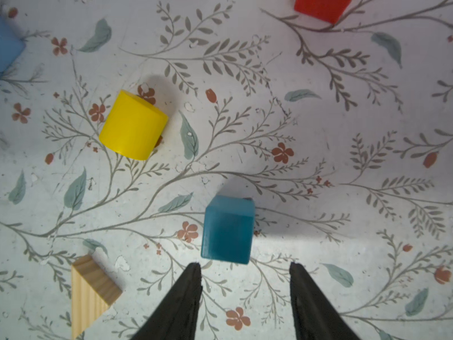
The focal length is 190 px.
Always grabbing the rightmost remaining item in view, which of the blue cube located at (229, 220) or the yellow cylinder located at (136, 122) gets picked second? -> the yellow cylinder
If the blue cube located at (229, 220) started tipping sideways toward the yellow cylinder located at (136, 122), which side of the blue cube located at (229, 220), left or right as the camera sees it, would need a brace? -> left
